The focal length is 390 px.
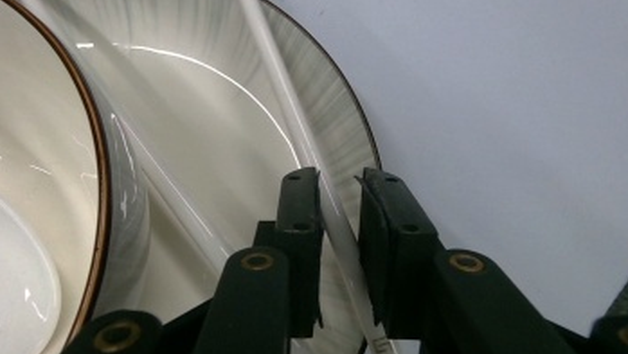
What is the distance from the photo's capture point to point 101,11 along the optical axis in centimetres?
13.9

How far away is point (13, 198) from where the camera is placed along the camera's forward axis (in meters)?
0.112

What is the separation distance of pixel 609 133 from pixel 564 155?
0.023 metres

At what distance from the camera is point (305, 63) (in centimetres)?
11.7

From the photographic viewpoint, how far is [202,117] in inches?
5.35

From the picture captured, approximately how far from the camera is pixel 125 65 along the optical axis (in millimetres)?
141

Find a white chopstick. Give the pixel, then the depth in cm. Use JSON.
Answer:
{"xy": [279, 79], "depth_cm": 12.0}

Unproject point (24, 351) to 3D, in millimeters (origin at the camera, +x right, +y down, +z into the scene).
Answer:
(-79, 47, 103)

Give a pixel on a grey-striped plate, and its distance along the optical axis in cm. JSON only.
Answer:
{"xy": [333, 106], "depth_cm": 11.1}

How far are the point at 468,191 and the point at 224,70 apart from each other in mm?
102

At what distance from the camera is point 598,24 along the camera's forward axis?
17.6 centimetres

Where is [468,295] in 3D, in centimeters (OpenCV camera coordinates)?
(2.4, 1.9, 6.1)

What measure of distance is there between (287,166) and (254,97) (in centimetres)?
2.7

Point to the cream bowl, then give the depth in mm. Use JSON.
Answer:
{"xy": [13, 106], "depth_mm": 107}

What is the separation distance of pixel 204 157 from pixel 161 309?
0.051m

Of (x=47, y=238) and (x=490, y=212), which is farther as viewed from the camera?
(x=490, y=212)

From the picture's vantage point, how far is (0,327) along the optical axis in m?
0.101

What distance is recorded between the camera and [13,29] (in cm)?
8.0

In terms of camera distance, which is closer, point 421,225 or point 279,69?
point 421,225
